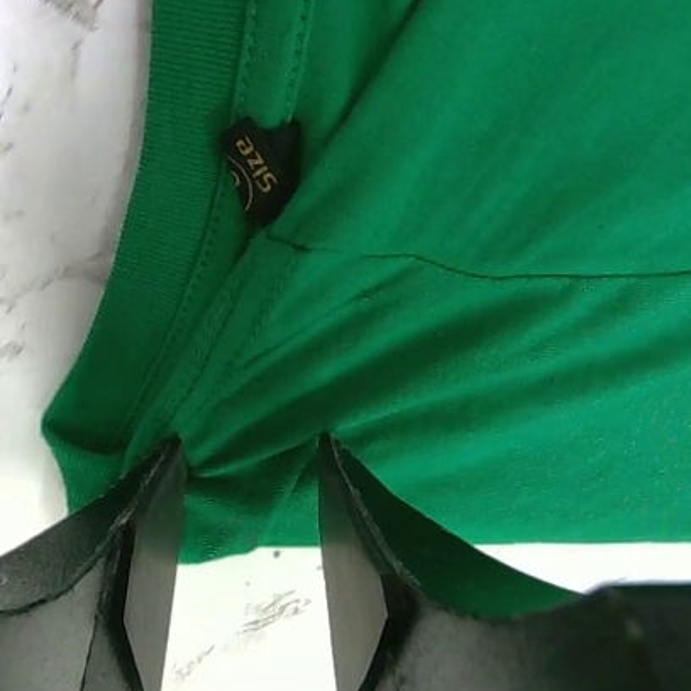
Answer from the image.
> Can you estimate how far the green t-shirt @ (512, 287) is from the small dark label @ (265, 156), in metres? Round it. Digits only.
0.07
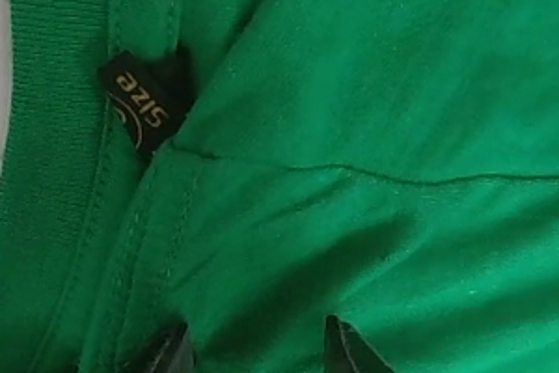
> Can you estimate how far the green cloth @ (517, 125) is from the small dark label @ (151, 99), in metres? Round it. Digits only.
0.07
